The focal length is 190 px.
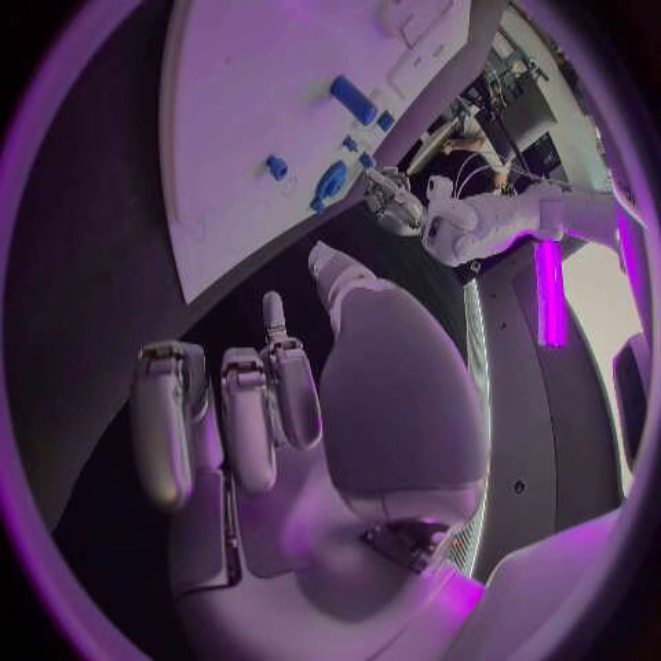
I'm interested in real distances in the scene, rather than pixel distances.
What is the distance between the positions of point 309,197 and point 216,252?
0.161 m

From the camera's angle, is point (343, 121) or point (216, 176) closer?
point (216, 176)

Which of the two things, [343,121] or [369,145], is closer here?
[343,121]

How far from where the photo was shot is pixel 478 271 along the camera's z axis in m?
2.260

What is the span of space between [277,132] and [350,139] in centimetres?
14.8

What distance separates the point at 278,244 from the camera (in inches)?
12.51

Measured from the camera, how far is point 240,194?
0.133 metres

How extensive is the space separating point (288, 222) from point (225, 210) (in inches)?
5.87

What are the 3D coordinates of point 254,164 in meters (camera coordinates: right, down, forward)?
(-0.055, -0.102, 0.115)

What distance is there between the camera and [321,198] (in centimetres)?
27.6

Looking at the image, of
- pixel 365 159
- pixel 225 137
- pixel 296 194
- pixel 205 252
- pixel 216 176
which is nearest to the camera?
pixel 225 137

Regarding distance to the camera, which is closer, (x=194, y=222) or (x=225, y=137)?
(x=225, y=137)

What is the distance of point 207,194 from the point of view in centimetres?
9.9

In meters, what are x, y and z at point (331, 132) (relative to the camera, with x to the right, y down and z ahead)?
(0.006, -0.176, 0.162)

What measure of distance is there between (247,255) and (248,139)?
6.11 inches

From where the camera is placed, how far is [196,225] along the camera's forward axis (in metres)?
0.115

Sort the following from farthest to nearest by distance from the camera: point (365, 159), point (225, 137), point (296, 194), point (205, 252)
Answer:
1. point (365, 159)
2. point (296, 194)
3. point (205, 252)
4. point (225, 137)

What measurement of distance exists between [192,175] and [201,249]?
79 mm

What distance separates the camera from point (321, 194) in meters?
0.264

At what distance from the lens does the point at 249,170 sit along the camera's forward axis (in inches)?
4.61

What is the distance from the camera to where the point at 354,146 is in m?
0.203

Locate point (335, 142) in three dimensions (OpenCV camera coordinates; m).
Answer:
(0.012, -0.188, 0.187)

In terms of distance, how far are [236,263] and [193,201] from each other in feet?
0.437
